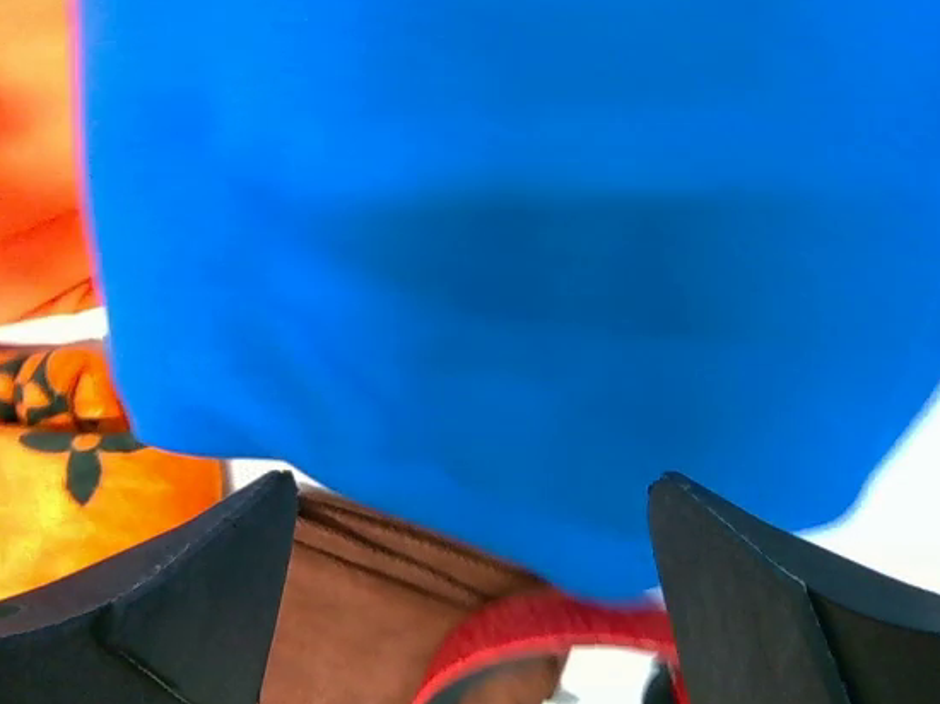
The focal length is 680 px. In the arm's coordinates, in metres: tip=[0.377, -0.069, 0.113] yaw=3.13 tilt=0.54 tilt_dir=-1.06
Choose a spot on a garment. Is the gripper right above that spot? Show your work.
Garment: pixel (484, 245)
Where the gripper would land: (552, 347)
Gap right in the picture: about -0.024 m
Gap up in the picture: about 0.035 m
Picture right, in the arm's axes = (cos(yaw), sin(yaw)) = (cos(3.13), sin(3.13)) = (-1.000, 0.012)
Picture up, in the arm's axes = (-sin(yaw), cos(yaw)) = (-0.012, -1.000)
Move = gap right * picture right + gap up * picture up = -0.024 * (-1.000, 0.012) + 0.035 * (-0.012, -1.000) = (0.024, -0.035) m
Goal = tip + move = (0.377, -0.069) + (0.024, -0.035) = (0.401, -0.104) m
Length of the move = sqrt(0.024^2 + (-0.035)^2) = 0.042 m
Lined up (within 0.02 m)? 0.042 >= 0.02, so no
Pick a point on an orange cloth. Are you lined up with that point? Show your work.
Orange cloth: pixel (40, 484)
Where the gripper would land: (552, 347)
Gap right in the picture: about -0.217 m
Gap up in the picture: about -0.074 m
Picture right, in the arm's axes = (cos(yaw), sin(yaw)) = (cos(3.13), sin(3.13)) = (-1.000, 0.012)
Picture up, in the arm's axes = (-sin(yaw), cos(yaw)) = (-0.012, -1.000)
Move = gap right * picture right + gap up * picture up = -0.217 * (-1.000, 0.012) + (-0.074) * (-0.012, -1.000) = (0.218, 0.071) m
Goal = tip + move = (0.377, -0.069) + (0.218, 0.071) = (0.595, 0.002) m
Length of the move = sqrt(0.218^2 + 0.071^2) = 0.229 m
Lined up (within 0.02 m)? 0.229 >= 0.02, so no
